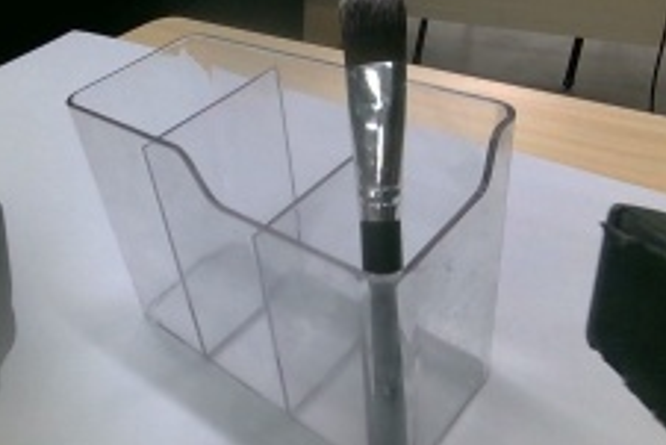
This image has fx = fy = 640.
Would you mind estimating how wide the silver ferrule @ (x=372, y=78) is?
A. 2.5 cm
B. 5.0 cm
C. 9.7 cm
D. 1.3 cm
D.
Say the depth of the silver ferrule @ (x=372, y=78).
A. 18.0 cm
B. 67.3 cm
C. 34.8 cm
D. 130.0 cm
A.
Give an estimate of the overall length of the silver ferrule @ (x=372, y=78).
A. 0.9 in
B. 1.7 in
B.
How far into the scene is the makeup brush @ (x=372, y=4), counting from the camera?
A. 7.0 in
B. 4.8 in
A.
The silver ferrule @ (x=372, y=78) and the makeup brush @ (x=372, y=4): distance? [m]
0.020 m.
